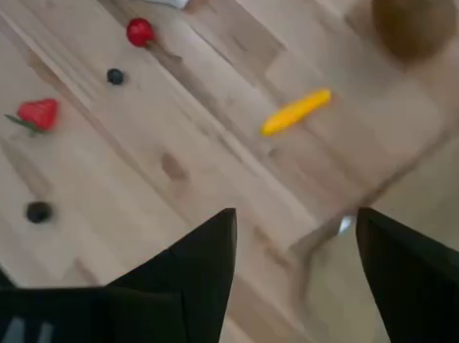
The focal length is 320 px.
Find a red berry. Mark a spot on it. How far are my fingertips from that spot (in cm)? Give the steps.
Where the fingertips would meet: at (301, 221), depth ~ 10.9 cm
Red berry: at (140, 33), depth ~ 28.5 cm
Ahead = object depth - fingertip depth = 28.5 - 10.9 = 17.6 cm
Right of the fingertips ~ -12.7 cm
Down from the fingertips ~ -13.8 cm
Straight-line distance = sqrt(ahead**2 + right**2 + down**2) = sqrt(17.6**2 + (-12.7)**2 + (-13.8)**2) = 25.7 cm
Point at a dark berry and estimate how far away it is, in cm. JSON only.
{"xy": [39, 210], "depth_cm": 33.9}
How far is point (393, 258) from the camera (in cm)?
8.0
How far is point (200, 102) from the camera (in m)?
0.295
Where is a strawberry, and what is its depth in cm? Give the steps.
Location: (38, 111)
Edge pixels: (32, 102), (32, 130)
Apparent size = 130 - 102 = 28 px
Real size ~ 2.9 cm
Distance from the camera = focal length * real size / apparent size = 320 * 2.9 / 28 = 33.1 cm
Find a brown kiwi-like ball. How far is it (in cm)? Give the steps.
Location: (415, 12)
Edge pixels: (374, 26), (457, 26)
Apparent size = 457 - 374 = 83 px
Real size ~ 5.5 cm
Distance from the camera = focal length * real size / apparent size = 320 * 5.5 / 83 = 21.2 cm
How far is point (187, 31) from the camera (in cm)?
29.1
